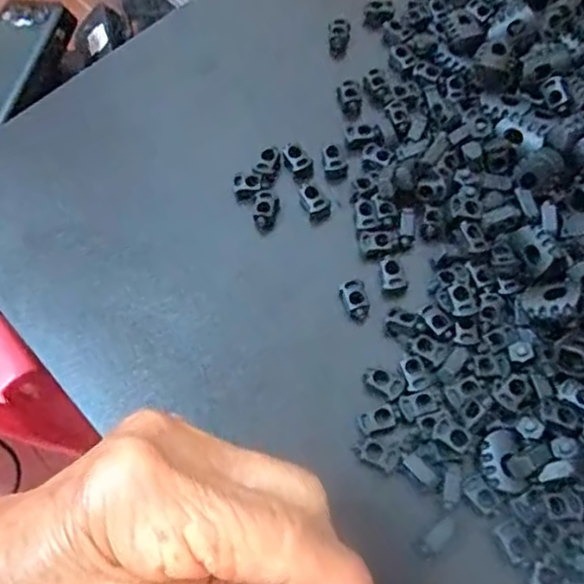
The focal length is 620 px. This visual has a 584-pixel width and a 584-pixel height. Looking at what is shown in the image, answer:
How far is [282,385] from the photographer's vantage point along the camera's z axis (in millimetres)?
248

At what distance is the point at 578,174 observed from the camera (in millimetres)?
252

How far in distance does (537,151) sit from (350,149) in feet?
0.261

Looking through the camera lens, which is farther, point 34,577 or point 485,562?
point 485,562

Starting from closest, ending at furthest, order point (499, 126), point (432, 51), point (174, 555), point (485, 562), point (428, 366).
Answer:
1. point (174, 555)
2. point (485, 562)
3. point (428, 366)
4. point (499, 126)
5. point (432, 51)

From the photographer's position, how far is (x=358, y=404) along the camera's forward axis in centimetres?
23.6

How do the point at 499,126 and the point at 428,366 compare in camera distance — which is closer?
the point at 428,366

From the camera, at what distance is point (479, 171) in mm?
263

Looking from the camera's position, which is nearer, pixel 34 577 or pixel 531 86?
pixel 34 577

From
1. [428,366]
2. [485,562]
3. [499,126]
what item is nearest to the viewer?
[485,562]

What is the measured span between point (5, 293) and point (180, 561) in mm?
174

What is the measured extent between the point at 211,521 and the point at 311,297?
13.0cm

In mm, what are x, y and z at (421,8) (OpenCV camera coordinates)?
(65, -144, 316)

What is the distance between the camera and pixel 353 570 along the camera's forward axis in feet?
0.548

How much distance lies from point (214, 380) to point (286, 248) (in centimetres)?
6.6

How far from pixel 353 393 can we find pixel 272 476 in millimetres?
70

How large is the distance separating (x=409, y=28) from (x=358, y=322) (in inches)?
6.20

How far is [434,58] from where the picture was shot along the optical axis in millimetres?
299

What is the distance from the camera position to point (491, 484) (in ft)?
0.718

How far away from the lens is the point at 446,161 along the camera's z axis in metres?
0.267

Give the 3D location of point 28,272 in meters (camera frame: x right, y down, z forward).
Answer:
(-0.116, -0.009, 0.275)

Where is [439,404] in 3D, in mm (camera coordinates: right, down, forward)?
(55, 42, 233)

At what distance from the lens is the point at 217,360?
25.5 cm
